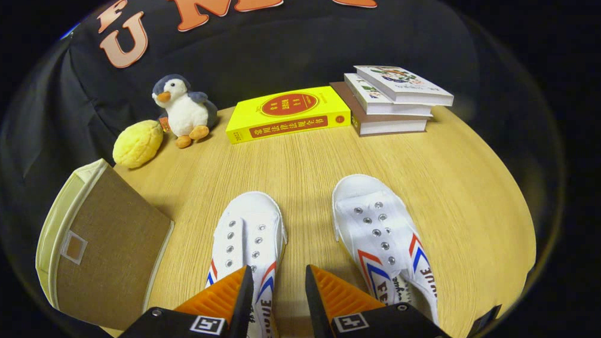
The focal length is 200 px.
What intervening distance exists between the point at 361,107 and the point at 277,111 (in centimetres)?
18.3

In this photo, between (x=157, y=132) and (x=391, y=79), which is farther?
(x=157, y=132)

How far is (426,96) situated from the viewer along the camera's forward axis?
0.307 meters

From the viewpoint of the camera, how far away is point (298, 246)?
0.223 m

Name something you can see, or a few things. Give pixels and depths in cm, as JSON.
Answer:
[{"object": "table", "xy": [306, 164], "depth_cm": 33.4}]

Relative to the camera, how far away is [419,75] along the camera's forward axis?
560mm

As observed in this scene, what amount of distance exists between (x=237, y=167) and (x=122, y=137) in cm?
37.9

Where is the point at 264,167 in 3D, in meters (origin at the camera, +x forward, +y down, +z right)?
(0.342, -0.004, -0.062)

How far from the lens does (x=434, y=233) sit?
0.650 ft

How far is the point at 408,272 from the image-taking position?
0.430 ft

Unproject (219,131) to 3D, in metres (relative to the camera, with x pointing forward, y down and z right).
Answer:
(0.479, -0.120, -0.209)

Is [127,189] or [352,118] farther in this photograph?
[352,118]

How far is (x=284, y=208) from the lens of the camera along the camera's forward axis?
27.1cm

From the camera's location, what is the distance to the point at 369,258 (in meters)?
0.154

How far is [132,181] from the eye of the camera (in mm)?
390

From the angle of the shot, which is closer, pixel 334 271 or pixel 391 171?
pixel 334 271

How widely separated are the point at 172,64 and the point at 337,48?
57.4 cm

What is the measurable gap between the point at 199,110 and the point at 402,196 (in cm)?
47.9
